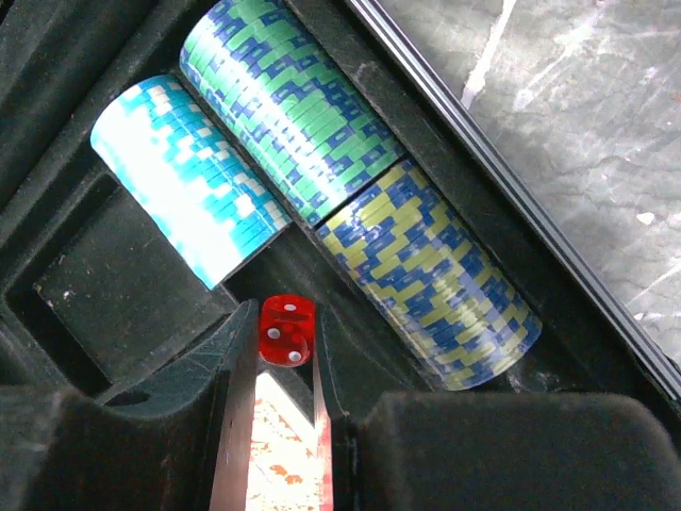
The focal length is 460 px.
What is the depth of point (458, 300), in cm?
13.3
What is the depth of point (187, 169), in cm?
15.2
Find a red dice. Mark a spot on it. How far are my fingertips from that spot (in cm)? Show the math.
Where the fingertips would meet: pixel (286, 311), depth ≈ 14.9 cm
Red dice: pixel (287, 309), depth ≈ 15.5 cm
Ahead = object depth - fingertip depth = 15.5 - 14.9 = 0.6 cm
Right of the fingertips ≈ 0.0 cm
Down from the fingertips ≈ 0.0 cm
Distance = √(ahead² + right² + down²) = √(0.6² + 0.0² + 0.0²) = 0.6 cm
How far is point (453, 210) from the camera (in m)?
0.141
